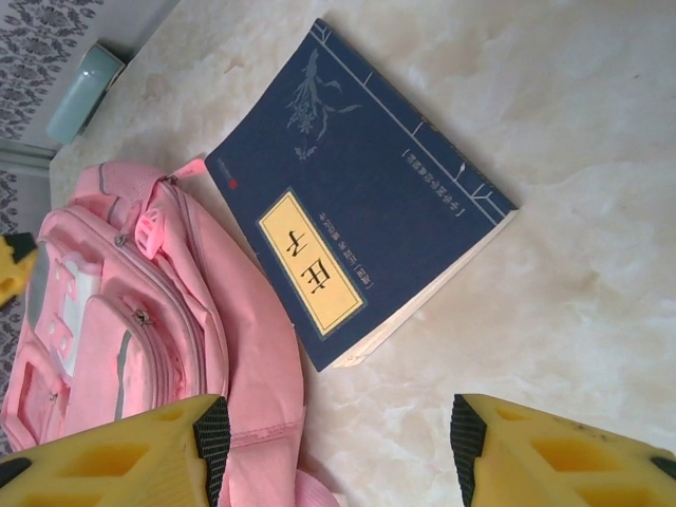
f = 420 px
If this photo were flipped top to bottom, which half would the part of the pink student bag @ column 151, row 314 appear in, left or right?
left
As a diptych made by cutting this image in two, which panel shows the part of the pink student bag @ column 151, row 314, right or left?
left
